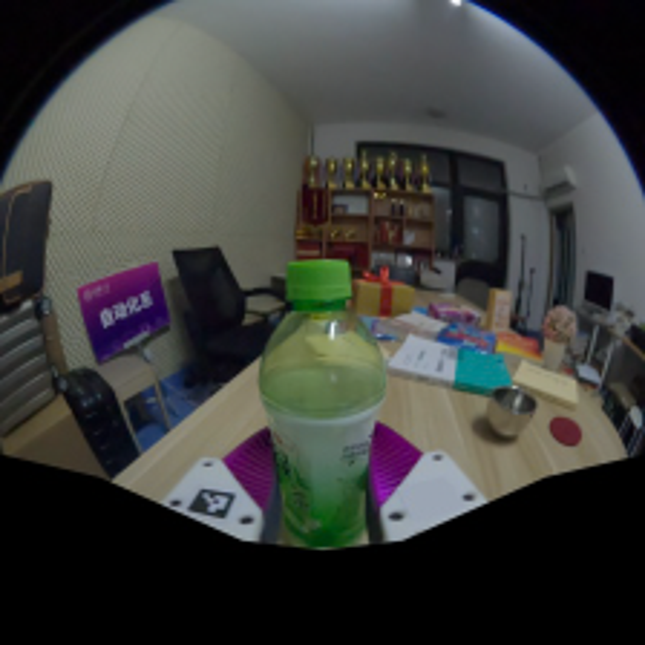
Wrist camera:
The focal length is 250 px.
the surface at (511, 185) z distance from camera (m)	2.39
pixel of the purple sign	(122, 300)
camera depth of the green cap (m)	0.09
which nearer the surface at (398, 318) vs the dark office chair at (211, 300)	surface at (398, 318)
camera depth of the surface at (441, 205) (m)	2.82
